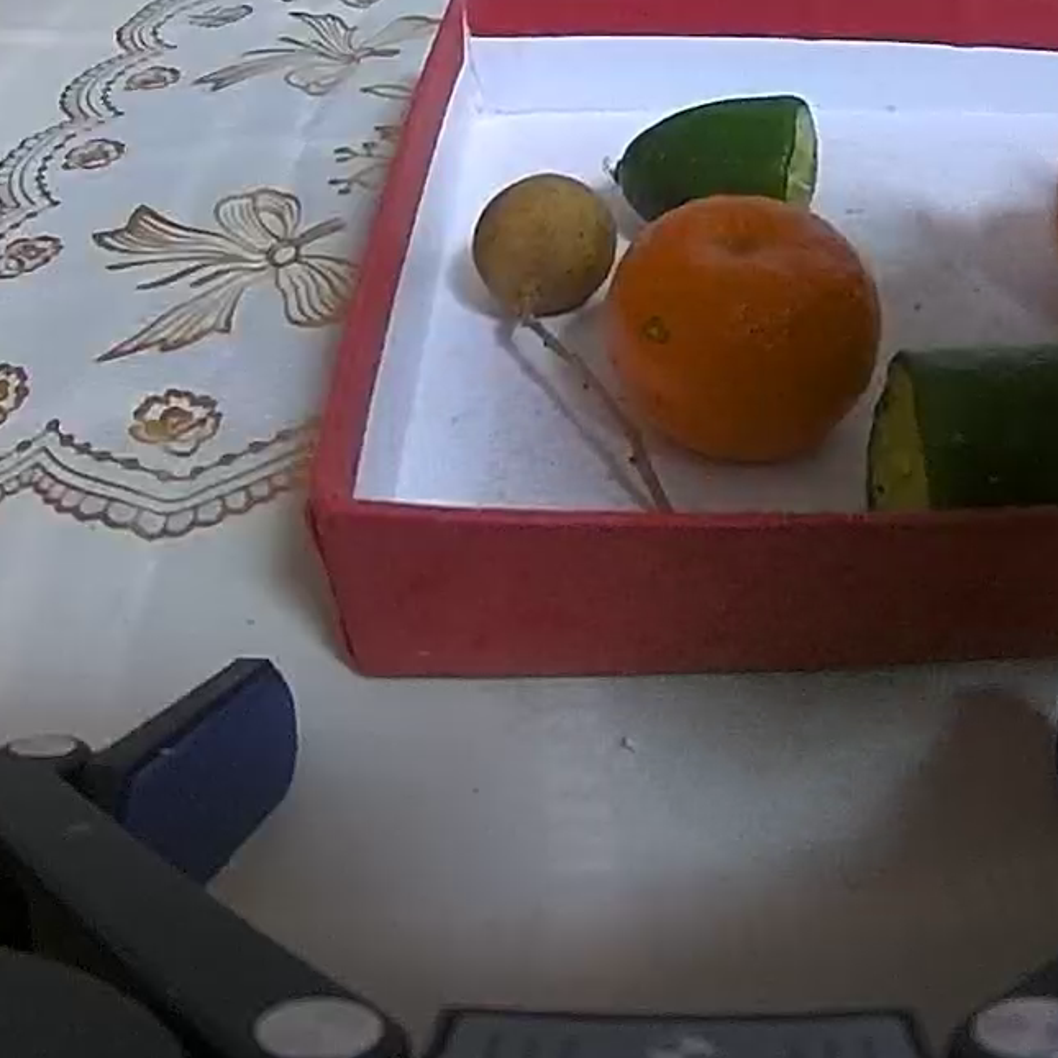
A person stands opposite the camera, facing it. Is 'reach right from the orange seen at x=737, y=310' the right advice for getting the small yellow fruit seen at x=547, y=235?
Yes.
If this shot were printed on clear film and looked at from the back, would the small yellow fruit seen at x=547, y=235 appear on the right or left of the orange seen at x=737, y=310?
Right.
